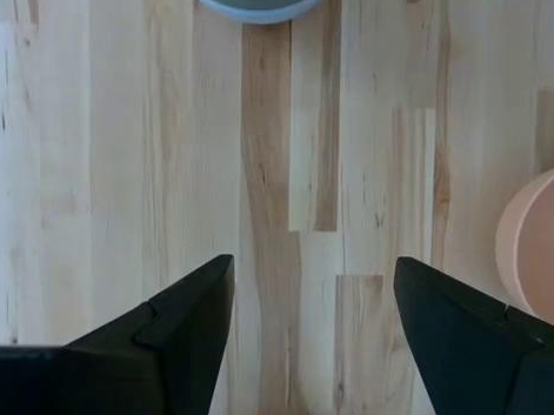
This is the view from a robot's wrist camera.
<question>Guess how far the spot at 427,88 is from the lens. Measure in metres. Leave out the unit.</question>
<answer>0.343</answer>
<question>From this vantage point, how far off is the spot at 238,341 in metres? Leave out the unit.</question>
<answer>0.353</answer>
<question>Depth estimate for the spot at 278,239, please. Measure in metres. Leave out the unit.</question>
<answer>0.349</answer>
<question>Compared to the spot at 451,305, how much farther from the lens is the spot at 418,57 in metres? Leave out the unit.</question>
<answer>0.265</answer>
